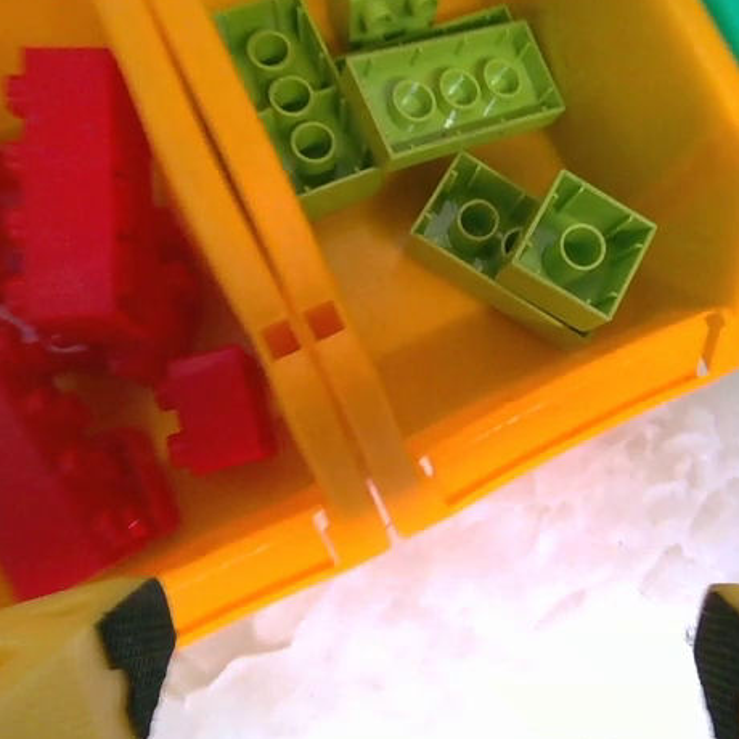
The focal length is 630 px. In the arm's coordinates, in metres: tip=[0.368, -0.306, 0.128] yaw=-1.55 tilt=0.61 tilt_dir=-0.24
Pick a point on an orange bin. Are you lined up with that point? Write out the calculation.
Orange bin: at (416, 399)
Spot straight below the gripper: (383, 549)
Error right in the image ≈ 0.014 m
Error up in the image ≈ 0.043 m
Image right, in the arm's axes = (cos(yaw), sin(yaw)) = (cos(-1.55), sin(-1.55)) = (0.021, -1.000)
Image up, in the arm's axes = (-sin(yaw), cos(yaw)) = (1.000, 0.021)
Move = error right * image right + error up * image up = 0.014 * (0.021, -1.000) + 0.043 * (1.000, 0.021) = (0.043, -0.013) m
Target = tip + move = (0.368, -0.306) + (0.043, -0.013) = (0.411, -0.319) m
Length of the move = sqrt(0.043^2 + (-0.013)^2) = 0.045 m
Lined up (within 0.02 m)? 0.045 >= 0.02, so no
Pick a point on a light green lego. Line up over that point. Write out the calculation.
Light green lego: at (577, 256)
Spot straight below the gripper: (383, 549)
Error right in the image ≈ 0.054 m
Error up in the image ≈ 0.080 m
Image right, in the arm's axes = (cos(yaw), sin(yaw)) = (cos(-1.55), sin(-1.55)) = (0.021, -1.000)
Image up, in the arm's axes = (-sin(yaw), cos(yaw)) = (1.000, 0.021)
Move = error right * image right + error up * image up = 0.054 * (0.021, -1.000) + 0.080 * (1.000, 0.021) = (0.081, -0.052) m
Target = tip + move = (0.368, -0.306) + (0.081, -0.052) = (0.449, -0.358) m
Length of the move = sqrt(0.081^2 + (-0.052)^2) = 0.096 m
Lined up before moving (within 0.02 m)? 0.096 >= 0.02, so no
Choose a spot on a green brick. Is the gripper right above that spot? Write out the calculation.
Green brick: at (278, 50)
Spot straight below the gripper: (383, 549)
Error right in the image ≈ -0.033 m
Error up in the image ≈ 0.148 m
Image right, in the arm's axes = (cos(yaw), sin(yaw)) = (cos(-1.55), sin(-1.55)) = (0.021, -1.000)
Image up, in the arm's axes = (-sin(yaw), cos(yaw)) = (1.000, 0.021)
Move = error right * image right + error up * image up = -0.033 * (0.021, -1.000) + 0.148 * (1.000, 0.021) = (0.147, 0.036) m
Target = tip + move = (0.368, -0.306) + (0.147, 0.036) = (0.515, -0.270) m
Length of the move = sqrt(0.147^2 + 0.036^2) = 0.151 m
Lined up (within 0.02 m)? 0.151 >= 0.02, so no
